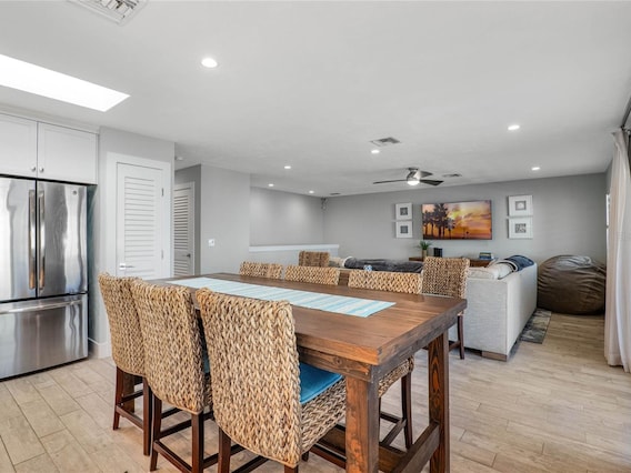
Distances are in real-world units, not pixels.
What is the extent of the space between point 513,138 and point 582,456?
3172 millimetres

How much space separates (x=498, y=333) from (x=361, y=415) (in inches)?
116

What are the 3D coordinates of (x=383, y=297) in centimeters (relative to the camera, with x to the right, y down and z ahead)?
(42, 37, 207)

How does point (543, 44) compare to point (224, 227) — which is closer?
point (543, 44)

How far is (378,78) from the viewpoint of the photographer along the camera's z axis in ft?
7.96

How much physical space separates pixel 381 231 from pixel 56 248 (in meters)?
6.96

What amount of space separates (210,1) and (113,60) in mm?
958

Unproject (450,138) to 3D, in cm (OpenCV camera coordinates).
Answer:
(156, -114, 392)

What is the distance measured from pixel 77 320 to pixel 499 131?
4856 millimetres

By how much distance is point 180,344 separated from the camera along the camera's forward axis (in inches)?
59.2

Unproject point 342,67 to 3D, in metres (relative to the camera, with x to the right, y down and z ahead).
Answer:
(0.18, -1.15, 2.26)

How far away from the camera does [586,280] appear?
5.62 m

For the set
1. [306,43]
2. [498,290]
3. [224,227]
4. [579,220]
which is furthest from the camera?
[579,220]

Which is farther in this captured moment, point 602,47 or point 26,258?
point 26,258

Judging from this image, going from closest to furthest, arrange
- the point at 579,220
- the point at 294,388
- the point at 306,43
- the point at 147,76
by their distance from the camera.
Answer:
the point at 294,388, the point at 306,43, the point at 147,76, the point at 579,220

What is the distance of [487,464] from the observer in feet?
6.27

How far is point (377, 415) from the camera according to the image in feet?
3.97

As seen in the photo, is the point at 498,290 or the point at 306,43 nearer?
the point at 306,43

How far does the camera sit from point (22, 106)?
284cm

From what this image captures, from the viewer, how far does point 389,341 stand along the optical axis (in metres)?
1.20

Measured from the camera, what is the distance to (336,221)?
952 centimetres

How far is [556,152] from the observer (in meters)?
4.62

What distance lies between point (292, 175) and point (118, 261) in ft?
11.4
